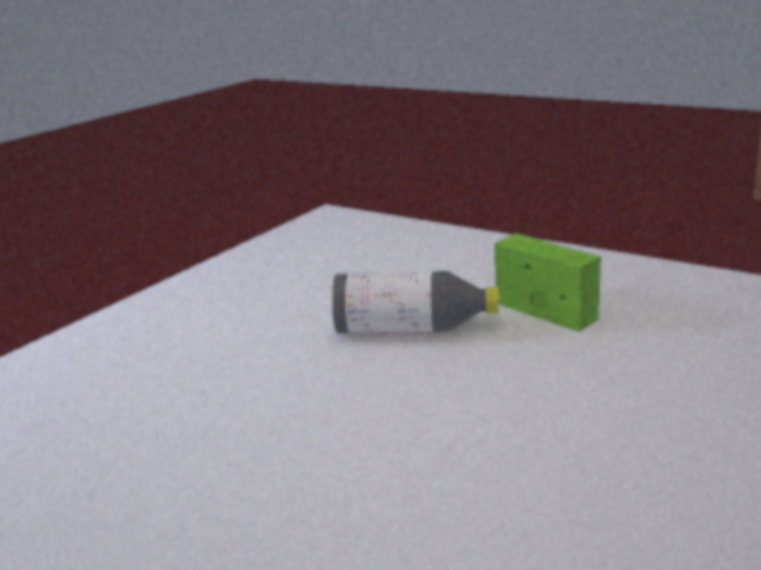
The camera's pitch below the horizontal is 24 deg.
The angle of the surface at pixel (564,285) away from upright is 0 deg.
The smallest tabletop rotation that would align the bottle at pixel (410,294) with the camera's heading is 83 deg.
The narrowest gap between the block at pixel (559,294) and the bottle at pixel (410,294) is 3.4 centimeters.
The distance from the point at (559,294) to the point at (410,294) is 16.4 centimeters.
